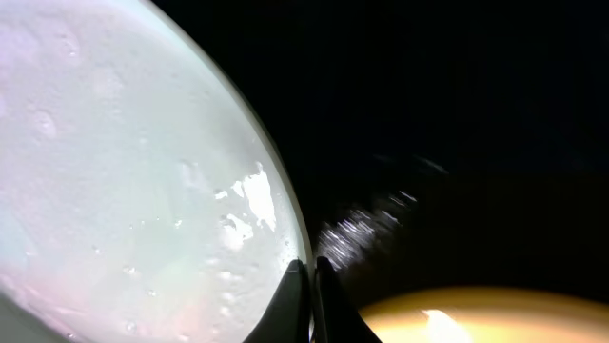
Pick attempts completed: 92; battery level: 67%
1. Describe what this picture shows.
A close-up view shows a large, glossy white rounded object on the left, a blurry yellowish curved object at the lower right, a dark background, and the dark tips of a gripper at the bottom edge.
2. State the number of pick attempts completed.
92 pick attempts
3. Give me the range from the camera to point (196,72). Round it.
Point (196,72) sits about 10cm away.
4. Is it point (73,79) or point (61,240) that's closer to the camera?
It's point (73,79).
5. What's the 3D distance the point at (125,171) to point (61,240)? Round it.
The distance is about 6cm.
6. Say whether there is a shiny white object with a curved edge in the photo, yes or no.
Yes, there is a shiny white object with a curved edge.
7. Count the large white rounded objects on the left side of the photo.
There is one large white rounded object on the left.
